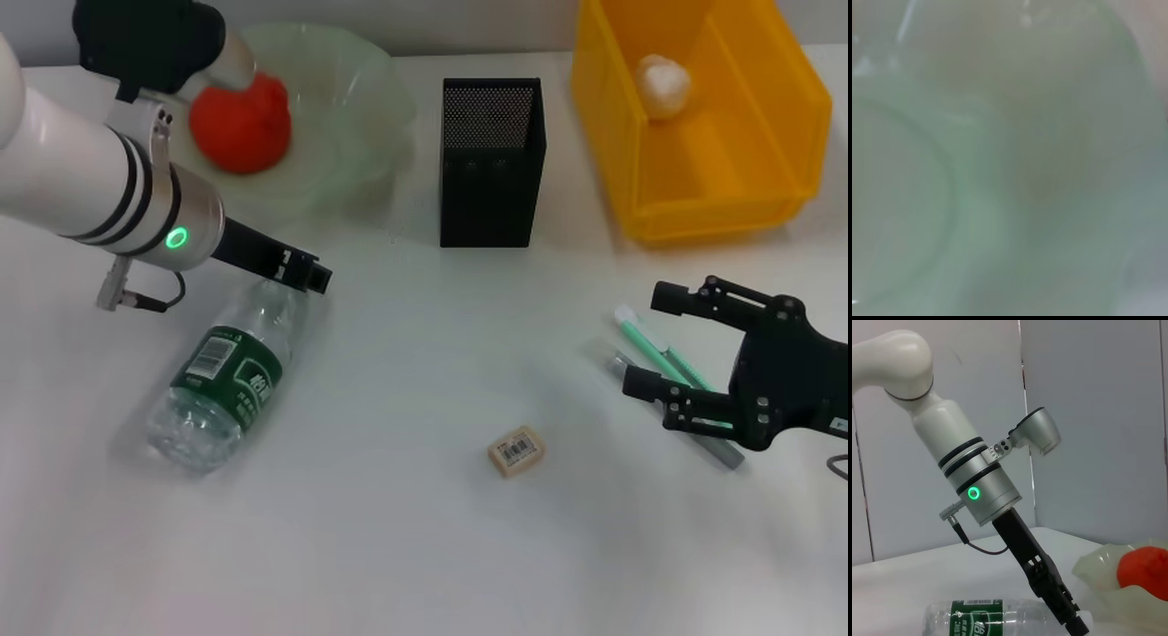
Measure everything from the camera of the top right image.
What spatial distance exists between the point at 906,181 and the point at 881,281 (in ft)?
0.136

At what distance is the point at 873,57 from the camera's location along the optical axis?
0.899 ft

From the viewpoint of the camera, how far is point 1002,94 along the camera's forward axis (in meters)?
0.263

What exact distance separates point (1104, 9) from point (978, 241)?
9.4 centimetres

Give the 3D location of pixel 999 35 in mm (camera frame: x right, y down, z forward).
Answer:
(-4, -47, 259)

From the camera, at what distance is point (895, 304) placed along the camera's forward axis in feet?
0.734

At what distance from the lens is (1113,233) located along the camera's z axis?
210 millimetres

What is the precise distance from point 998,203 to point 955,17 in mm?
75

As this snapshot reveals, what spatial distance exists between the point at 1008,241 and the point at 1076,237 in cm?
3.2

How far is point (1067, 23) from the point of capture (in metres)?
0.248

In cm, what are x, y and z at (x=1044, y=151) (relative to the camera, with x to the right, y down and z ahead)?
(1.3, -0.2, 24.8)

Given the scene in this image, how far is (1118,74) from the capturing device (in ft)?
0.772

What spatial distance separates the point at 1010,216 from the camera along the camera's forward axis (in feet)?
0.813

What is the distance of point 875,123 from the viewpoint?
0.863 ft

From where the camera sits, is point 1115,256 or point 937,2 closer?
point 1115,256

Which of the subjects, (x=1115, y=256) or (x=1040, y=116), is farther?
(x=1040, y=116)

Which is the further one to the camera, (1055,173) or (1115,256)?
(1055,173)

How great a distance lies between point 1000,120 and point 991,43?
0.098 feet

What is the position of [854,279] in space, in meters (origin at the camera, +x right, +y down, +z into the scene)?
(-0.054, 0.042, 0.226)

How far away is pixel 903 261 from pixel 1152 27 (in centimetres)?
17.0

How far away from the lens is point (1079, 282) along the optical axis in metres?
0.204
